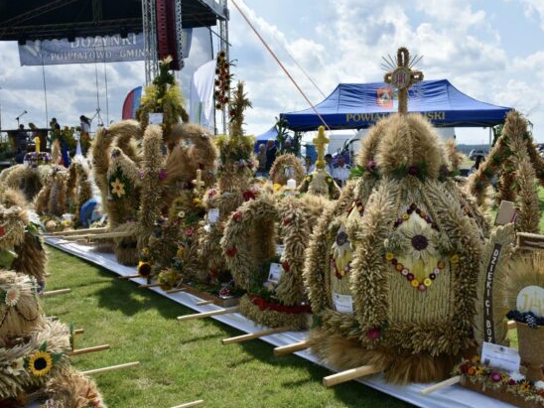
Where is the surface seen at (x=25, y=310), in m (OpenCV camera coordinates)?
(-1.63, 0.70, 3.56)

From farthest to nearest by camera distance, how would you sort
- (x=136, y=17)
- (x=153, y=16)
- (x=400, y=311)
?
1. (x=136, y=17)
2. (x=153, y=16)
3. (x=400, y=311)

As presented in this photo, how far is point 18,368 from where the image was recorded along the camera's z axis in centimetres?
328

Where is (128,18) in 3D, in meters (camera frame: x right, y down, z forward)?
(-6.03, -7.81, 22.60)

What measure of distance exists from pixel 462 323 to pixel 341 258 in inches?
41.1

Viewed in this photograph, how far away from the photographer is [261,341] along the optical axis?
17.3 feet

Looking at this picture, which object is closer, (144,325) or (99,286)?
(144,325)

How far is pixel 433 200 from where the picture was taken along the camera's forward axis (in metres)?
4.22

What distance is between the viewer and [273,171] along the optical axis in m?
9.12

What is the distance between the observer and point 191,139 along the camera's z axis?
8527 mm

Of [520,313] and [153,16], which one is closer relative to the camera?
[520,313]

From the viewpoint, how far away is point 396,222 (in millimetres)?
4174

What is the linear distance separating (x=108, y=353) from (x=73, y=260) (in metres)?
4.85

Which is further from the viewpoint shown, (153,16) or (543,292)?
(153,16)

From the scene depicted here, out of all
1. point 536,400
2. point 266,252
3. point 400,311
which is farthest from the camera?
point 266,252

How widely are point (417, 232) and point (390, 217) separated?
0.23 meters

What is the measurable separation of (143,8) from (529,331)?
47.9ft

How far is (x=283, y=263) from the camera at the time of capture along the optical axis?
17.8 feet

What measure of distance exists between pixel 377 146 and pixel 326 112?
486 inches

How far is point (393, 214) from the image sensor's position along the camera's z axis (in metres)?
4.15

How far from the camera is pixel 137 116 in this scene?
398 inches

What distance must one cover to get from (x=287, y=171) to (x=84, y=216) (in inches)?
193

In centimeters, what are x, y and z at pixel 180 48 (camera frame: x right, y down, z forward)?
(-266, -452, 1557)
